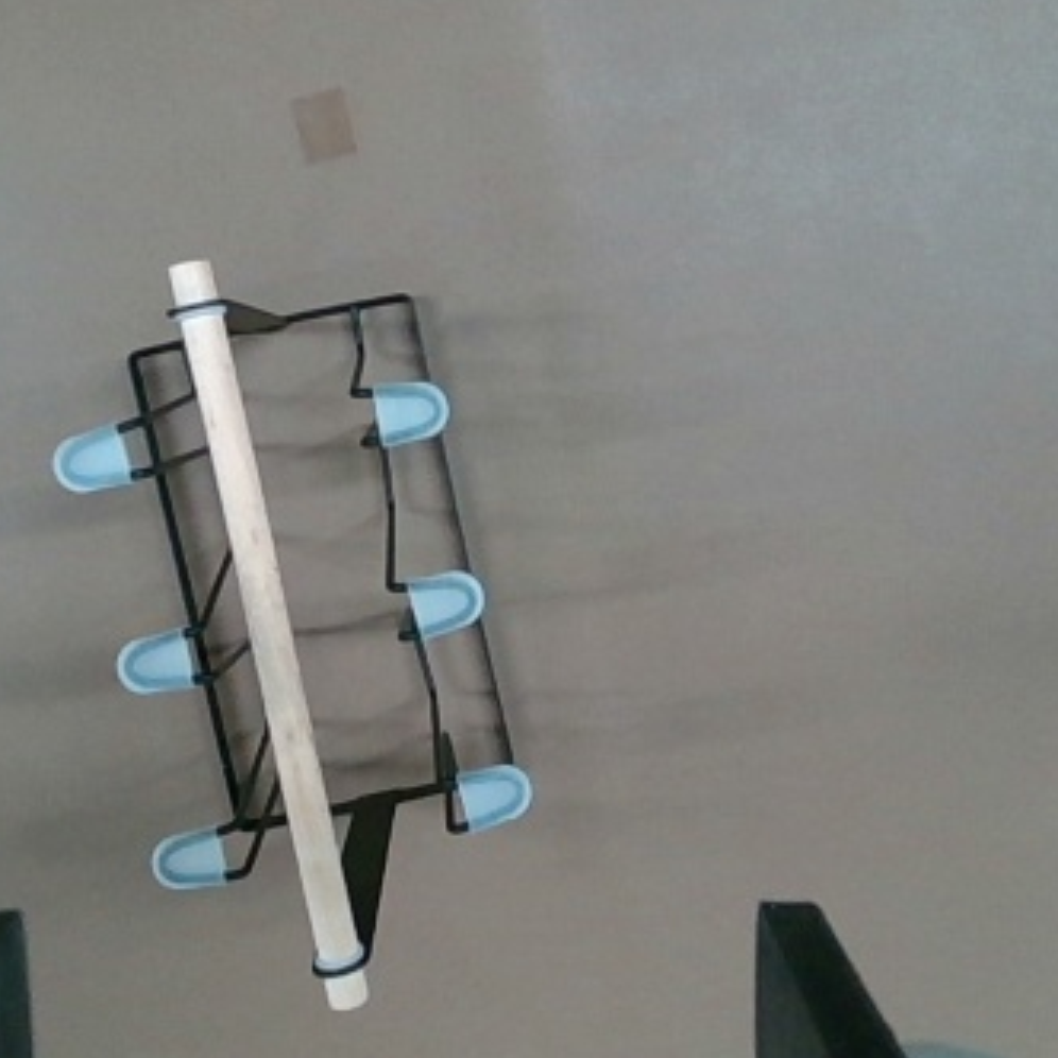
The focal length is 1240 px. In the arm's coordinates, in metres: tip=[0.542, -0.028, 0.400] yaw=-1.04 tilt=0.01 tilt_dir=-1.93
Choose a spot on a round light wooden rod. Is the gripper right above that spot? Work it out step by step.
Round light wooden rod: pixel (199, 313)
Where the gripper would land: (447, 512)
Offset right in the image ≈ -0.073 m
Offset up in the image ≈ 0.088 m
Image right, in the arm's axes = (cos(yaw), sin(yaw)) = (cos(-1.04), sin(-1.04)) = (0.506, -0.862)
Image up, in the arm's axes = (-sin(yaw), cos(yaw)) = (0.862, 0.506)
Move = offset right × image right + offset up × image up = -0.073 × (0.506, -0.862) + 0.088 × (0.862, 0.506) = (0.039, 0.107) m
Target = tip + move = (0.542, -0.028) + (0.039, 0.107) = (0.581, 0.079) m
Distance to move = √(0.039² + 0.107²) = 0.114 m
Lined up (within 0.02 m)? 0.114 ≥ 0.02, so no
